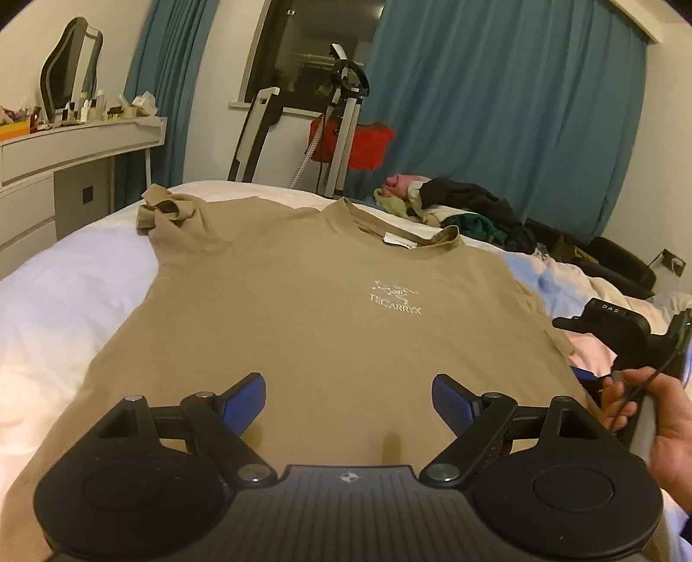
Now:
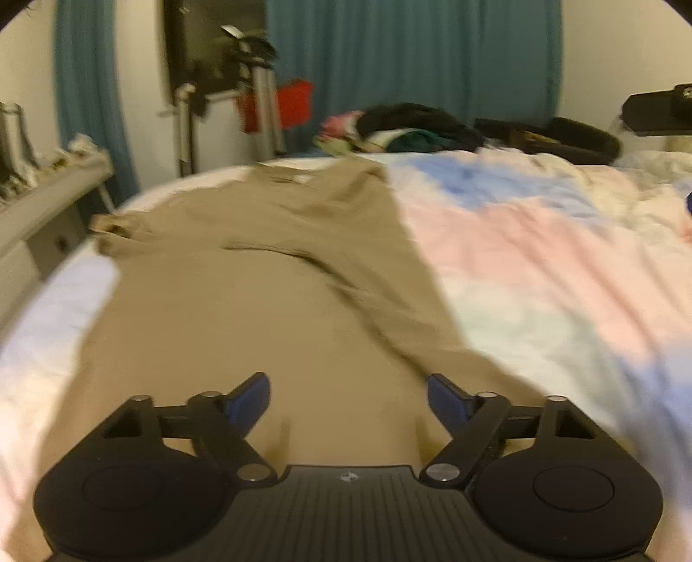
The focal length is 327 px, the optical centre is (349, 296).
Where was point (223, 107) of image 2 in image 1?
[297, 124]
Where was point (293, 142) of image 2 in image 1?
[351, 185]
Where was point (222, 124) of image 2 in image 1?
[289, 141]
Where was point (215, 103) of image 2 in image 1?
[289, 117]
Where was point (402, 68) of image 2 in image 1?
[477, 148]
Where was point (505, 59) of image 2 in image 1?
[572, 168]
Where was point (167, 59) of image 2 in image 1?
[257, 55]
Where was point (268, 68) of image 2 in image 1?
[358, 102]
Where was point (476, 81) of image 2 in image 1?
[541, 182]
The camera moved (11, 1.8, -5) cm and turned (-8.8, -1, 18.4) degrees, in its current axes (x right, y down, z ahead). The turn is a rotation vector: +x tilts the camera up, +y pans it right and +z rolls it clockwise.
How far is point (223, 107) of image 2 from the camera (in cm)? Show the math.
Match in image 1: (297, 124)
Lens distortion: too large to triangulate
Estimated depth ≈ 157.9 cm
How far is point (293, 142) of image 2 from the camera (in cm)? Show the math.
Match in image 1: (351, 185)
Lens distortion: too large to triangulate
Estimated depth ≈ 163.9 cm
